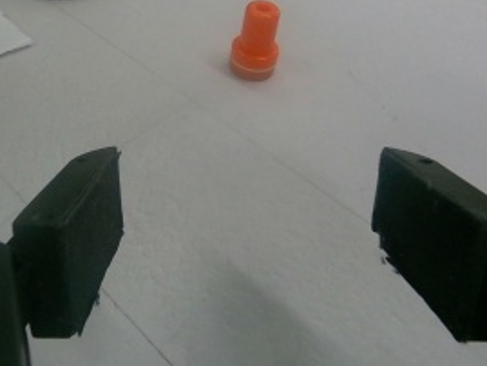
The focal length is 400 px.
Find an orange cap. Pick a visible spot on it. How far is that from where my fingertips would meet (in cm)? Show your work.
Where the fingertips would meet: at (243, 174), depth: about 11.2 cm
Orange cap: at (254, 46), depth: about 20.5 cm
Ahead = object depth - fingertip depth = 20.5 - 11.2 = 9.3 cm
Right of the fingertips: about 1.3 cm
Down from the fingertips: about -6.1 cm
Straight-line distance = sqrt(ahead^2 + right^2 + down^2) = sqrt(9.3^2 + 1.3^2 + (-6.1)^2) = 11.2 cm
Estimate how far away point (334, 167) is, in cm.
18.2
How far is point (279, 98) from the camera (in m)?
0.210
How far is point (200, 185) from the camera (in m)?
0.168
